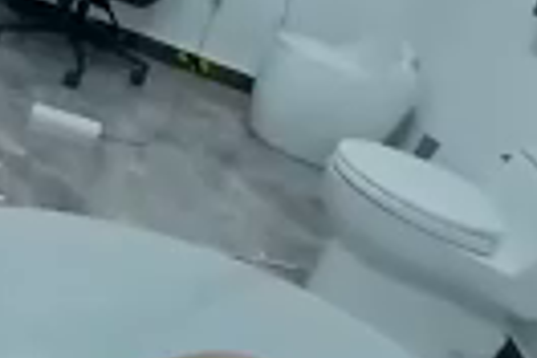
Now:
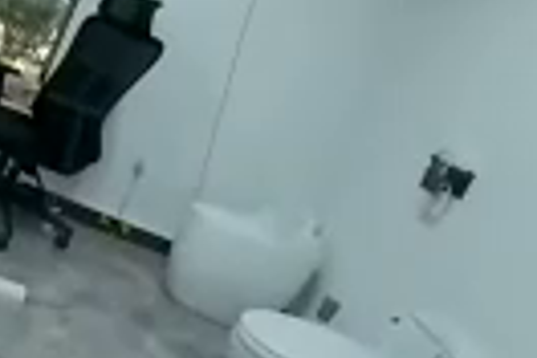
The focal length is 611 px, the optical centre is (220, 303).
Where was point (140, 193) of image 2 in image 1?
[219, 26]
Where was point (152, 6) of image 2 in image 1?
out of view
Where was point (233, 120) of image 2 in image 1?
out of view
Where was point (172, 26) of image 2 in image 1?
out of view
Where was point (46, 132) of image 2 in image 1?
out of view
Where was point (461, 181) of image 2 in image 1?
out of view
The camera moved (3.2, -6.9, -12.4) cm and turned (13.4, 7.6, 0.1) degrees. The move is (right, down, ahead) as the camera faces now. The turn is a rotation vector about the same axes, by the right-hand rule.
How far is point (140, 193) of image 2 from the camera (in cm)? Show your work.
Match in image 1: (219, 26)
Lens distortion: too large to triangulate
Estimated depth ≈ 305.1 cm
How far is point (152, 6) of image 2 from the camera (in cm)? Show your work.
Match in image 1: out of view, so can't triangulate
Estimated depth ≈ 242.0 cm
